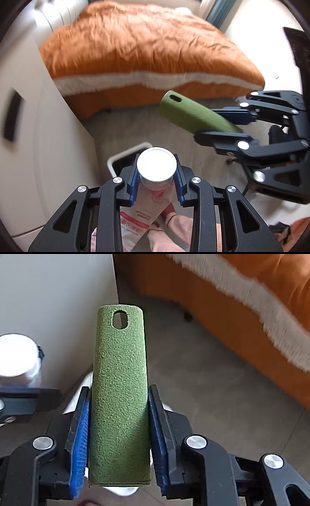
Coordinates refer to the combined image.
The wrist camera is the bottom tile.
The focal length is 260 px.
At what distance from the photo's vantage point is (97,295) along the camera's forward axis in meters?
0.528

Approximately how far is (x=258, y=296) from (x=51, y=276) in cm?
40.9

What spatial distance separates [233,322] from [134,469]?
63.0cm

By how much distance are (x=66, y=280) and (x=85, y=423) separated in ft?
1.244

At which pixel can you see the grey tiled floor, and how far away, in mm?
(224, 392), 853 mm

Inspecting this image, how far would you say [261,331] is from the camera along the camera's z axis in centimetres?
59.8

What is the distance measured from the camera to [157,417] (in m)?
0.099

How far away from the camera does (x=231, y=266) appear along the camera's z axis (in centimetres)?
47.2

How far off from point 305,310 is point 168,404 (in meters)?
0.521

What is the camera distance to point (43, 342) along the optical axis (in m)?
0.470

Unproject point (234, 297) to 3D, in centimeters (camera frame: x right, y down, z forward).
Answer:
(19.5, -18.7, 56.5)

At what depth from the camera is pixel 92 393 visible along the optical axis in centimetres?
10.9

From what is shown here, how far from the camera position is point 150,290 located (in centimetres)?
76.4

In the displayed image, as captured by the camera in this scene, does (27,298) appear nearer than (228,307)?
Yes

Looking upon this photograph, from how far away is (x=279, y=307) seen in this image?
462 mm

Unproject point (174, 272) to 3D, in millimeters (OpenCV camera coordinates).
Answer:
(59, -291, 654)

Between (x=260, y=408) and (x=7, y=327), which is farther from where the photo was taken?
(x=260, y=408)

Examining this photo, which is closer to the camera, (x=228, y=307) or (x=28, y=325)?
(x=28, y=325)
